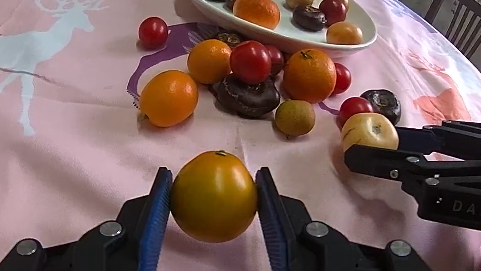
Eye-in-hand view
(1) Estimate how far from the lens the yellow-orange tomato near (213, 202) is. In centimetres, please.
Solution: 10.1 cm
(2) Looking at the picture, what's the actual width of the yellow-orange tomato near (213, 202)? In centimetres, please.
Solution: 3.6 cm
